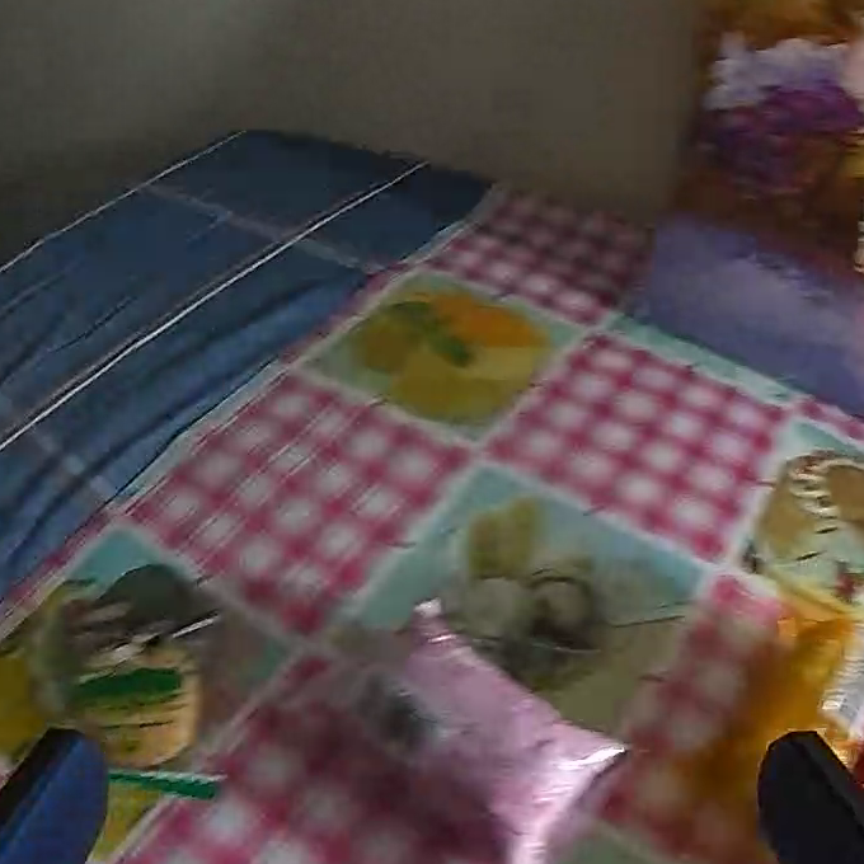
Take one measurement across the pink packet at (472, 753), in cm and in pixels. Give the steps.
Actual size ≈ 8.5 cm
Endpoints: (362, 671), (563, 821)
Apparent size = sqrt((563 - 362)^2 + (821 - 671)^2) = 251 px
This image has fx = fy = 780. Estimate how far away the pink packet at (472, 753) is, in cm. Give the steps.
Distance from the camera = focal length * actual size / apparent size = 780 * 8.5 / 251 = 26.4 cm
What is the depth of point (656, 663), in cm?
29.7
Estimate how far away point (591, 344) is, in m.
0.427
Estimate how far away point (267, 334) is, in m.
0.444
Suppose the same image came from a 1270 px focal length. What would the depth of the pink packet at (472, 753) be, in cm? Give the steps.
Distance from the camera = focal length * actual size / apparent size = 1270 * 8.5 / 251 = 43.0 cm
